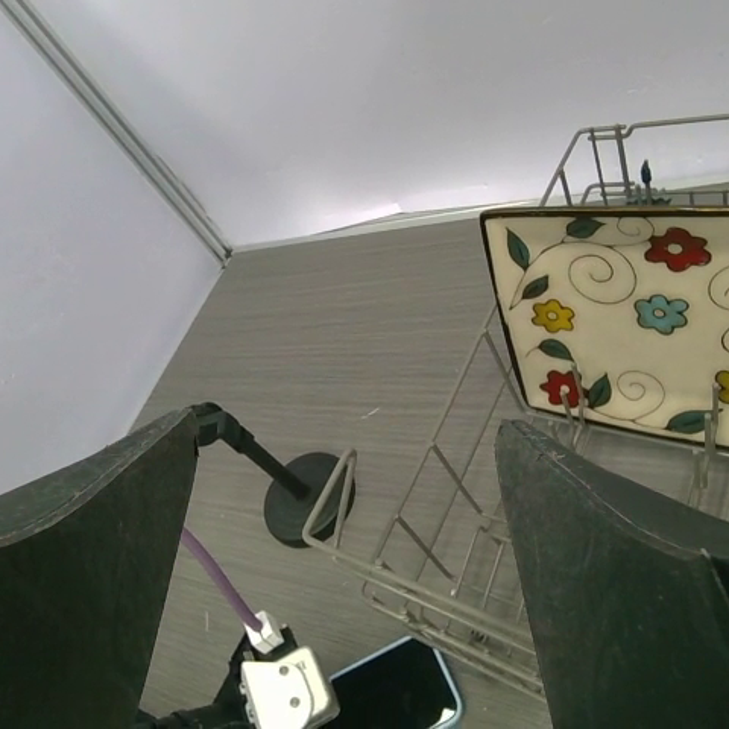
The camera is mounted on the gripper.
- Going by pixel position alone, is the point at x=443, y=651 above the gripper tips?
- no
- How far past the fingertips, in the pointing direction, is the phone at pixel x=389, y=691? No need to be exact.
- roughly 3 centimeters
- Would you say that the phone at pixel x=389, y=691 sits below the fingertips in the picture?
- yes
